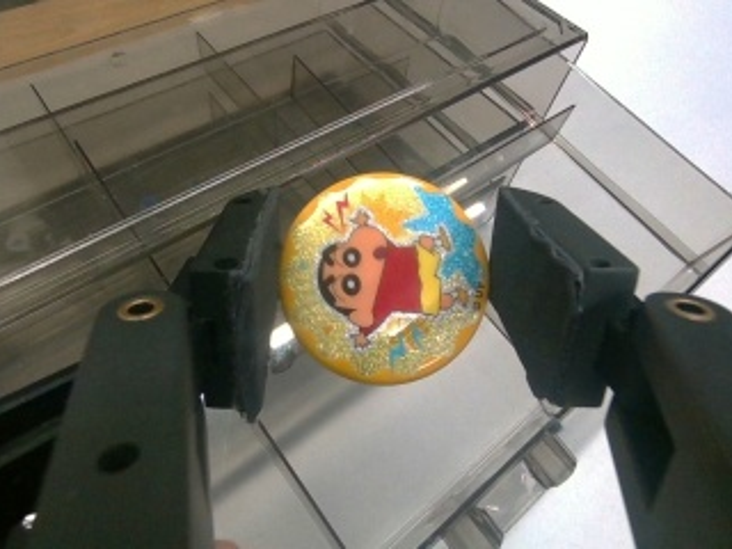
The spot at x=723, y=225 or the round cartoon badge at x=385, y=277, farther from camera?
the spot at x=723, y=225
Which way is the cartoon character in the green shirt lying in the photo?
The character's shirt is red, not green, and the character appears sideways with its head to the left.
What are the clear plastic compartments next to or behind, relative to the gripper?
The clear plastic compartments are behind the gripper.
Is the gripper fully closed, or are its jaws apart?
The jaws are apart, with a round object filling the gap.
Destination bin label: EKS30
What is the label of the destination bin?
EKS30
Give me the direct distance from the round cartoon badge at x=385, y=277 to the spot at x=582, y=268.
3.8cm
